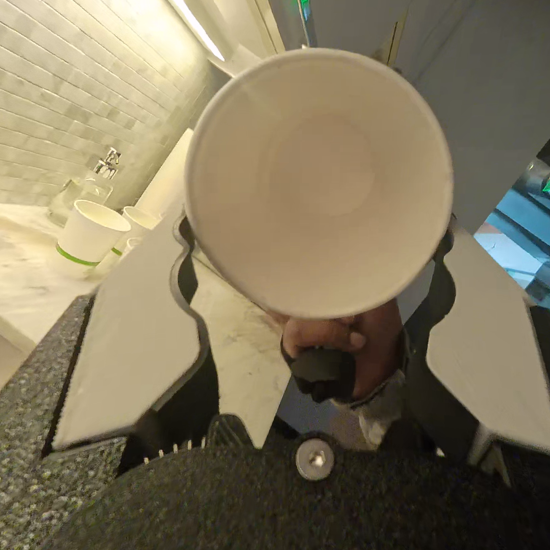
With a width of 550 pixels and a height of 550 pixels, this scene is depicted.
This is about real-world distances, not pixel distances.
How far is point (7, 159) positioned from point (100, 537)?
29.18 inches

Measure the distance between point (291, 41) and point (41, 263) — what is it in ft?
1.66

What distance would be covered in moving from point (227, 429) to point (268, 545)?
0.02 meters

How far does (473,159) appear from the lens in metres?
1.66

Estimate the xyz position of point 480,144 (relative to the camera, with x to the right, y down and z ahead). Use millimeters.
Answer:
(1109, -711, 1637)

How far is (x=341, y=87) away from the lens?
0.10 meters

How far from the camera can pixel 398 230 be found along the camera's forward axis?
11.4cm

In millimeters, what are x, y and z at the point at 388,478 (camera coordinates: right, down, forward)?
(17, 29, 51)

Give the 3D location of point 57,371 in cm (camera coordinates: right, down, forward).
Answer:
(-4.3, 1.8, 7.7)

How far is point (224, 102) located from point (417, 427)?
0.10 meters

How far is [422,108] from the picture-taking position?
9.5cm

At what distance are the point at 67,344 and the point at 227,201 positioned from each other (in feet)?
0.20

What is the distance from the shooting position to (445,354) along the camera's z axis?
71 mm

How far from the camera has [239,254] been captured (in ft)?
0.40

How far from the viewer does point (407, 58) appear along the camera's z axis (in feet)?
3.54

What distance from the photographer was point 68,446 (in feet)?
0.21

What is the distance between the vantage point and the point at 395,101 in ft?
0.32
